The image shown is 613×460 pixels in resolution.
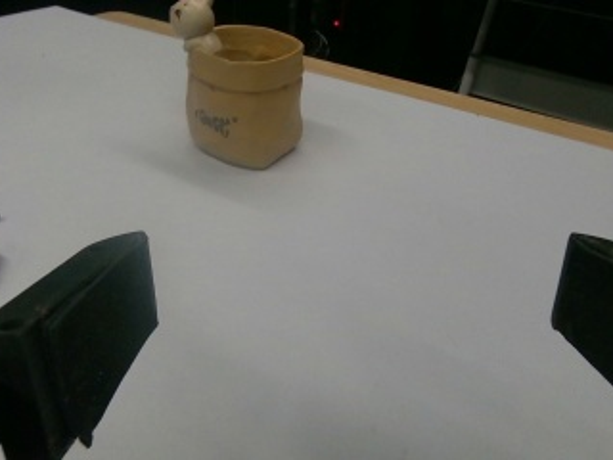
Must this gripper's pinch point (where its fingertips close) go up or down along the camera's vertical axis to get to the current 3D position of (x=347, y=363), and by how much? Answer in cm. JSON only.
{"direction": "down", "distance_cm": 5.0}

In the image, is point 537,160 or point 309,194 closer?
point 309,194

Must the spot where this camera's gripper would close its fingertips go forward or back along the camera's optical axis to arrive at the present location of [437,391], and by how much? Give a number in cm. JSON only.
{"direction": "forward", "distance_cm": 6.1}

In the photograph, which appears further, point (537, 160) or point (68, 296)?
point (537, 160)

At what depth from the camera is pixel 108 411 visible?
0.164 m

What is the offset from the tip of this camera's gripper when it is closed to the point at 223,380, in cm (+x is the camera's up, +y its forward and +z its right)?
(-5.5, 6.3, -4.6)

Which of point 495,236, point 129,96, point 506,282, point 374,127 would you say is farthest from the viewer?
point 129,96

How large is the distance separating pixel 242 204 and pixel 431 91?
12.74 inches

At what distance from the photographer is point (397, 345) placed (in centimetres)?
19.0

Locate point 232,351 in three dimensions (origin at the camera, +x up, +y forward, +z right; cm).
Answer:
(-5.4, 18.6, -3.3)

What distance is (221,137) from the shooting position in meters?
0.284

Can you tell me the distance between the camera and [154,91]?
397 mm

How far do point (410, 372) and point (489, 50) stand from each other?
5.321 feet

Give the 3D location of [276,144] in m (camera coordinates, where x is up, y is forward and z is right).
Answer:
(0.059, 0.291, -0.020)

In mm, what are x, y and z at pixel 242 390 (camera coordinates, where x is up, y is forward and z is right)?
(-66, 173, -27)

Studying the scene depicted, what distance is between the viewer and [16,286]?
0.210 m

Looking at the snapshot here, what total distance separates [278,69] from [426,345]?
181 millimetres

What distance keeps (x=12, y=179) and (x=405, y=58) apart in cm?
167.7

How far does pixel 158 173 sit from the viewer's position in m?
0.291

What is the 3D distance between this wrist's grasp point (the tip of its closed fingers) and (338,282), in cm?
10.9

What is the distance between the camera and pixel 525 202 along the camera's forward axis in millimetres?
281

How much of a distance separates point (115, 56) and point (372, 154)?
0.325 m

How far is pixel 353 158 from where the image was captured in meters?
0.317

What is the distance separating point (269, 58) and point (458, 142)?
0.546ft

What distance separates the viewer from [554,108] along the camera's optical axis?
4.836ft

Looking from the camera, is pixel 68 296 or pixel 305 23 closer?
pixel 68 296

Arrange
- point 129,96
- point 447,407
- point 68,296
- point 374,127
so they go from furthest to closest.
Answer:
point 129,96 > point 374,127 > point 447,407 > point 68,296
